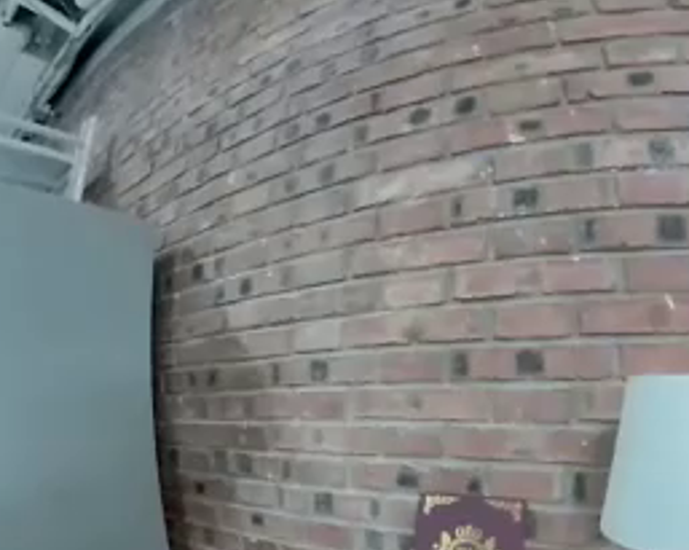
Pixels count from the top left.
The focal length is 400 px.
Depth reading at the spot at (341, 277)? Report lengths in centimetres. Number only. 72.5
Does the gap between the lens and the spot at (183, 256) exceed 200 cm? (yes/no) No.
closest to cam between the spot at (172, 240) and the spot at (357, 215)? spot at (357, 215)
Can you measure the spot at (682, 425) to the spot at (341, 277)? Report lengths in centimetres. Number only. 56.6
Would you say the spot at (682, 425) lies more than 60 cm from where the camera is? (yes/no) No.
